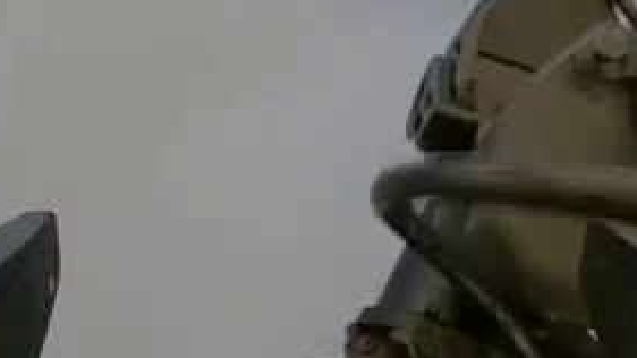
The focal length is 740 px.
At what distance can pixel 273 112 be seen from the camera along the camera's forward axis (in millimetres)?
528

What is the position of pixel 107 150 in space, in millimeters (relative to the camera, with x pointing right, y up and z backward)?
(-140, 19, -475)

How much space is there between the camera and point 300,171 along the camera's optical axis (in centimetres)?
50.0

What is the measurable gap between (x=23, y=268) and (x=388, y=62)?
0.511 meters

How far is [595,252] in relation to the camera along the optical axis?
10.6 cm

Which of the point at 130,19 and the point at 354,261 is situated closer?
the point at 354,261

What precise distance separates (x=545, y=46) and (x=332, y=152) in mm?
278

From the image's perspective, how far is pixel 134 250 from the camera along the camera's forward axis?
435 mm

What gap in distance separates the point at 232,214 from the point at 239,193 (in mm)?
17

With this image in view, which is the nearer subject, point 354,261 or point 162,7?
point 354,261

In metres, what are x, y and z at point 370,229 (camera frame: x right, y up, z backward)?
(0.032, -0.032, -0.481)

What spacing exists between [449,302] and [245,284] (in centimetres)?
24.2

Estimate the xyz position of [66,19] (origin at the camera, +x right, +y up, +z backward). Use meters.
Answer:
(-0.195, 0.123, -0.543)

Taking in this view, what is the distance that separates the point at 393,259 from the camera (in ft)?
1.542

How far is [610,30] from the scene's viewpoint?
205mm

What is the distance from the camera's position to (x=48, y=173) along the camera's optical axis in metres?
0.454

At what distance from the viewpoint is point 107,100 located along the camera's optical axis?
0.501 meters

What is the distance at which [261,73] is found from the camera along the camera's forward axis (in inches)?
21.68

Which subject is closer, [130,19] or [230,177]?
[230,177]

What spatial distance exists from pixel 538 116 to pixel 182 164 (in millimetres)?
321

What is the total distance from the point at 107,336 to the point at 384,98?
27.3 cm
